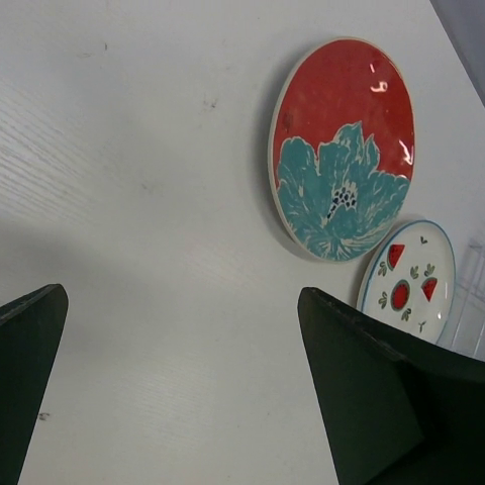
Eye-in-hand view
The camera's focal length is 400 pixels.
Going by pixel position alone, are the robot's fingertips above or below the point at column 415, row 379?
above
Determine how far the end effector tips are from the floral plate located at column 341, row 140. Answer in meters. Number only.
0.315
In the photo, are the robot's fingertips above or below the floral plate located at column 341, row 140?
below
